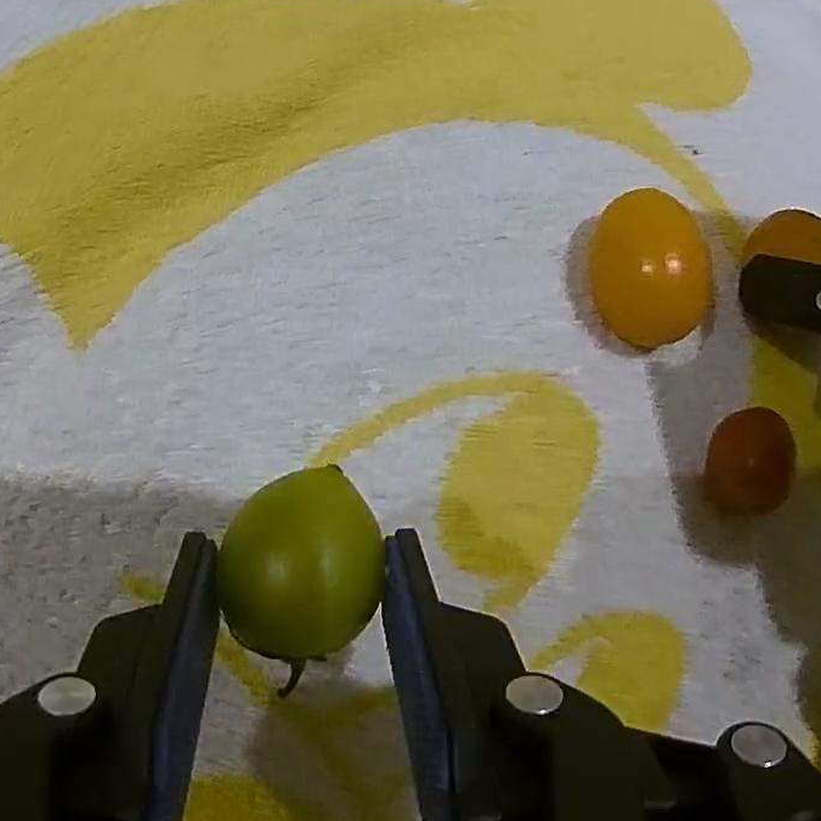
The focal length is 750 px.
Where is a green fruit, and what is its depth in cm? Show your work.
Location: (304, 545)
Edge pixels: (226, 620), (373, 517)
Apparent size = √((373 - 226)² + (620 - 517)²) = 179 px
True size ≈ 2.8 cm
Depth = focal length · true size / apparent size = 750 · 2.8 / 179 = 11.7 cm
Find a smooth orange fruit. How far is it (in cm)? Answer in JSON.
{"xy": [647, 243], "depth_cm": 17.6}
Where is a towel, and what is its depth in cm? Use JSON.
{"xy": [27, 188], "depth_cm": 17.9}
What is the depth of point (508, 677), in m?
0.08
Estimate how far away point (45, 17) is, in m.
0.20
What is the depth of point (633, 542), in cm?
17.3
